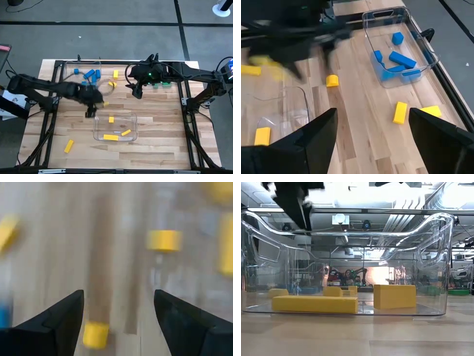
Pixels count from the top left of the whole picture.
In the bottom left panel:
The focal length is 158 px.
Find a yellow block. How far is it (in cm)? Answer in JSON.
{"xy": [95, 334], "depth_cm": 24.1}
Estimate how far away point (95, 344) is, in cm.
23.6
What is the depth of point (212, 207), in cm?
25.6
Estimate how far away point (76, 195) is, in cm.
27.6
